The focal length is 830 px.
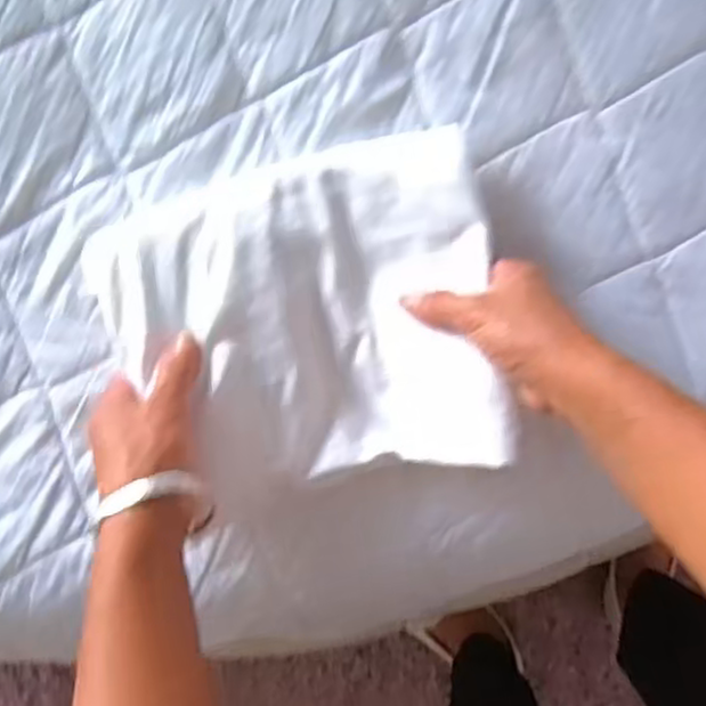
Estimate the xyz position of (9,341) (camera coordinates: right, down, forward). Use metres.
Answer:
(-0.228, -0.008, 0.540)

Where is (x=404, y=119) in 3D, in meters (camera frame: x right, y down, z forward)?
(0.033, -0.155, 0.539)

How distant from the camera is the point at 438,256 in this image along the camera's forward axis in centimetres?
50.9

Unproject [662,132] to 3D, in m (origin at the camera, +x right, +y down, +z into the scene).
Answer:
(0.201, -0.144, 0.542)

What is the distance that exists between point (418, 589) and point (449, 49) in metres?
0.377

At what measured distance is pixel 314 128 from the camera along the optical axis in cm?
53.1

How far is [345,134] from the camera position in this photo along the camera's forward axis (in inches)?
21.11

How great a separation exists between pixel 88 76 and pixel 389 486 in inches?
13.09

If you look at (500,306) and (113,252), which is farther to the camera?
(113,252)

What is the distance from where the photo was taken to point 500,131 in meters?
0.539

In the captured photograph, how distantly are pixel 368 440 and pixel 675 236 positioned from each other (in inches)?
9.57

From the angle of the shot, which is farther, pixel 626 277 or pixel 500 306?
pixel 626 277

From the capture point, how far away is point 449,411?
0.509 meters

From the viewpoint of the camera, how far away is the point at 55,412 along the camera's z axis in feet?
1.785

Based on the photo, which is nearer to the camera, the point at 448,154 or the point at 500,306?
the point at 500,306

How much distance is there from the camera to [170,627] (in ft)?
1.355

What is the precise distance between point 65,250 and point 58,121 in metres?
0.084

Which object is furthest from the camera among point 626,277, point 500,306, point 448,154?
point 626,277

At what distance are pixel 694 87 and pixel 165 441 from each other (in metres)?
0.405

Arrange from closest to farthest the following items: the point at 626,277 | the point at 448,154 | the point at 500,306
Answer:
the point at 500,306 < the point at 448,154 < the point at 626,277

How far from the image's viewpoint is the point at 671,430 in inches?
15.62

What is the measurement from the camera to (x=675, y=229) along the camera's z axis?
1.805 ft

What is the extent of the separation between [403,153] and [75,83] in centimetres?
21.8
